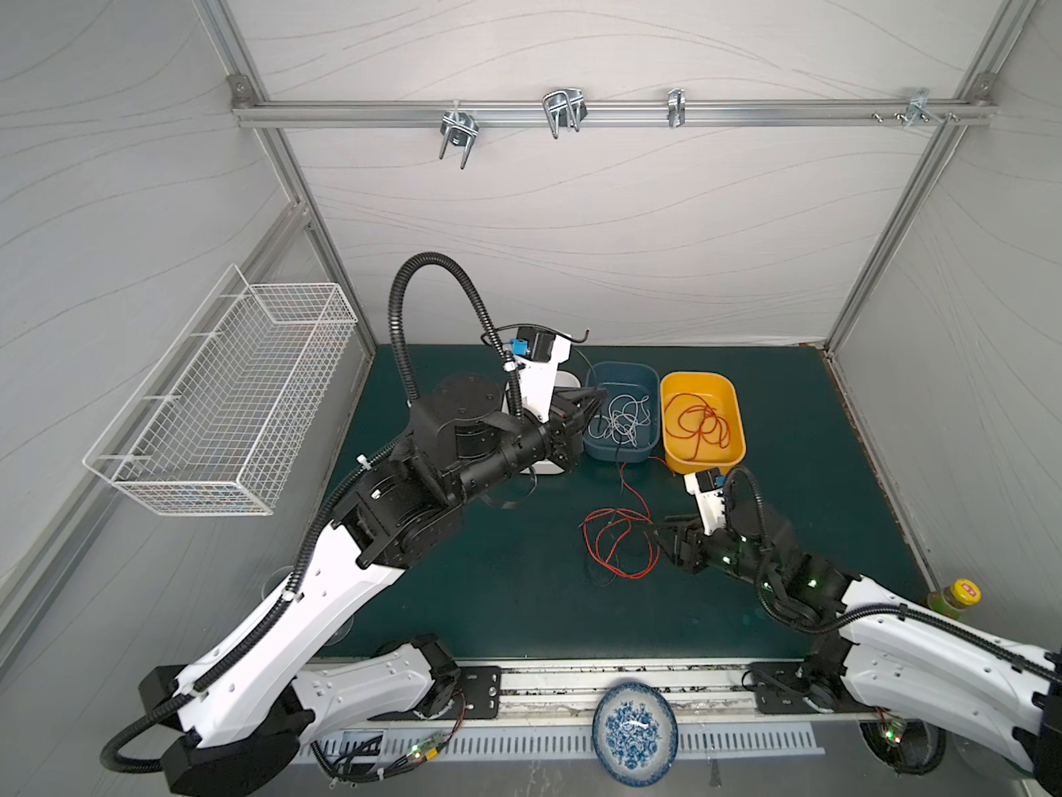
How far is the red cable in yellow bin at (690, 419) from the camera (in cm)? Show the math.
True span ≈ 13.8 cm
Edge pixels: (673, 395), (708, 443)
Apparent span = √((708 − 673)² + (443 − 395)²) = 59 px
Focal length ≈ 490 px
Depth = focal length × true span / apparent span = 490 × 13.8 / 59 = 114.6 cm
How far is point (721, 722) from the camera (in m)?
0.73
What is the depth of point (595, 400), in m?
0.56
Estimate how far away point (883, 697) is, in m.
0.60
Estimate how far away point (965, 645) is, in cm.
48.6
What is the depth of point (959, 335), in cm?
86.6
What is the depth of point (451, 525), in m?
0.41
